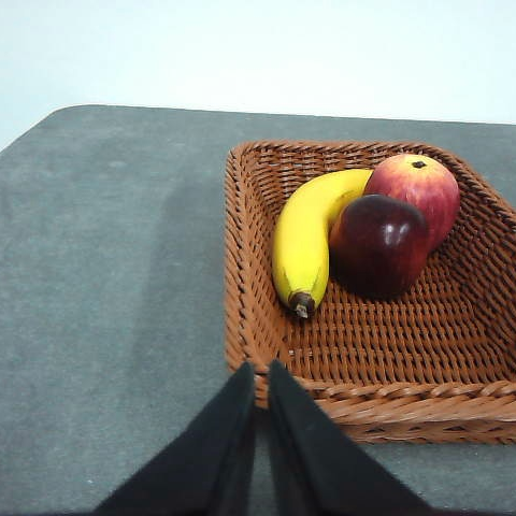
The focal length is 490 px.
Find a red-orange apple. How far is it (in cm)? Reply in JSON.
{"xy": [417, 180], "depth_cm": 33.9}
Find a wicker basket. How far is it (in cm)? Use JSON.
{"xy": [482, 355], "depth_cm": 28.7}
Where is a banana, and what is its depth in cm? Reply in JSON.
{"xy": [312, 209], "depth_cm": 34.4}
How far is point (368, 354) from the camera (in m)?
0.283
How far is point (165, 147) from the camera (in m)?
0.575
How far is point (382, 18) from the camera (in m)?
0.637
